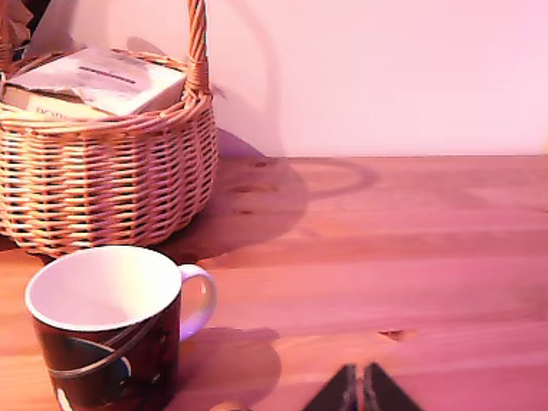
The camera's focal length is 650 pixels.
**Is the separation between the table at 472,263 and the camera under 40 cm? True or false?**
false

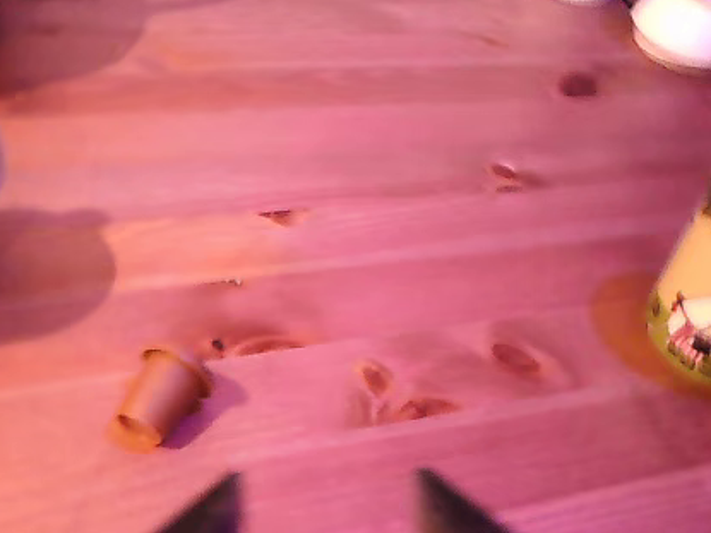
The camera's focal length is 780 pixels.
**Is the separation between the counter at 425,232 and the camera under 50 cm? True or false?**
true

